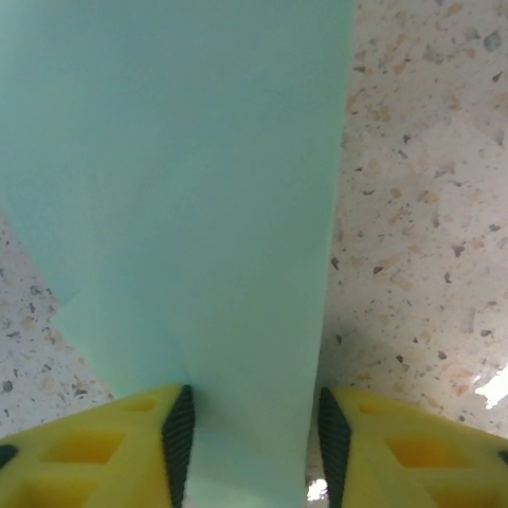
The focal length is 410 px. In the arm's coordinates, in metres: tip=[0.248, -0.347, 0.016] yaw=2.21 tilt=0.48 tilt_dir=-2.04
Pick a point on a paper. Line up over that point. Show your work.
Paper: pixel (152, 140)
Going straight down, the gripper lands at: (260, 398)
Error right in the image: about -0.025 m
Error up in the image: about 0.061 m
Image right, in the arm's axes = (cos(yaw), sin(yaw)) = (cos(2.21), sin(2.21)) = (-0.597, 0.803)
Image up, in the arm's axes = (-sin(yaw), cos(yaw)) = (-0.803, -0.597)
Move = error right * image right + error up * image up = -0.025 * (-0.597, 0.803) + 0.061 * (-0.803, -0.597) = (-0.034, -0.056) m
New position = tip + move = (0.248, -0.347) + (-0.034, -0.056) = (0.214, -0.403) m
Length of the move = sqrt((-0.034)^2 + (-0.056)^2) = 0.066 m
Lined up to begin with (within 0.02 m)? 0.066 >= 0.02, so no
